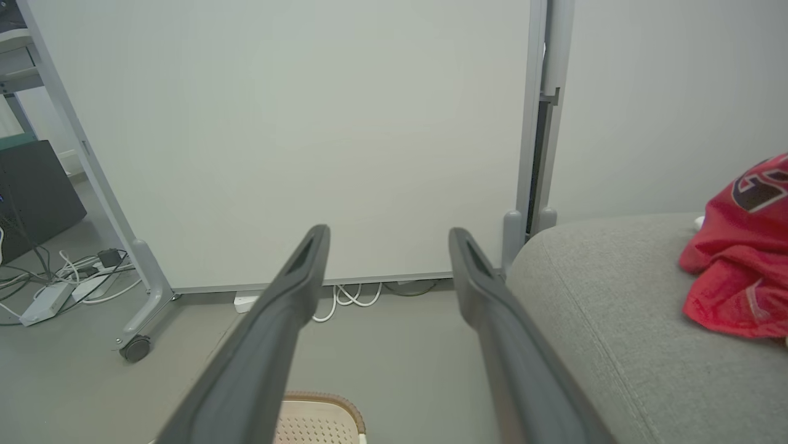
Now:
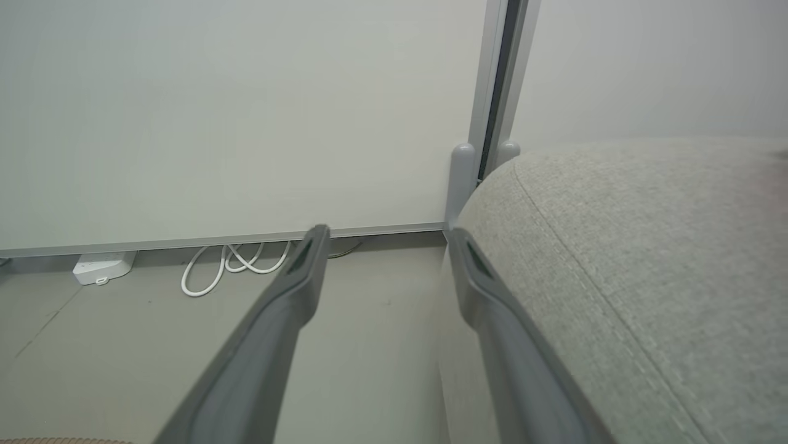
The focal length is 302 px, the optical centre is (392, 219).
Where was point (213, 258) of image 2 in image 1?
[328, 294]
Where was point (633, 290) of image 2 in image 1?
[586, 297]
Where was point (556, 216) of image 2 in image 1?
[559, 267]
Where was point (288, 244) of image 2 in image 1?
[380, 285]
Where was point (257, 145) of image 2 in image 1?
[370, 217]
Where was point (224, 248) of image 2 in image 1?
[334, 287]
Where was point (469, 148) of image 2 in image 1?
[517, 213]
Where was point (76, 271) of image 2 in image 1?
[236, 303]
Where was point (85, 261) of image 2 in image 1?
[241, 296]
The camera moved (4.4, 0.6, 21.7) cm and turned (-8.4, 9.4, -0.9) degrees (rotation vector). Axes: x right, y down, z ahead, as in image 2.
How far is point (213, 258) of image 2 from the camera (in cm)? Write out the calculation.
In image 1: (328, 294)
Lens distortion: small
Without the rotation = (328, 294) rotated by (8.4, -9.4, 0.9) degrees = (275, 249)
Shift in x = 275 − 213 = 62 px
Pixels from centre = 275 − 392 = -117 px
Depth = (focal length × move right − pixels from centre × move ahead) / shift = (302 × 4.4 − (-117) × 21.7) / 62 = (1328.8 − (-2538.9)) / 62 = 3867.7 / 62 = 62.4 cm
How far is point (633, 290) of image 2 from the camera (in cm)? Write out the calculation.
In image 1: (586, 297)
Lens distortion: small
Without the rotation = (586, 297) rotated by (8.4, -9.4, 0.9) degrees = (518, 249)
Shift in x = 518 − 633 = -115 px
Pixels from centre = 518 − 392 = 126 px
Depth = (focal length × move right − pixels from centre × move ahead) / shift = (302 × 4.4 − 126 × 21.7) / (-115) = (1328.8 − 2734.2) / (-115) = -1405.4 / (-115) = 12.2 cm
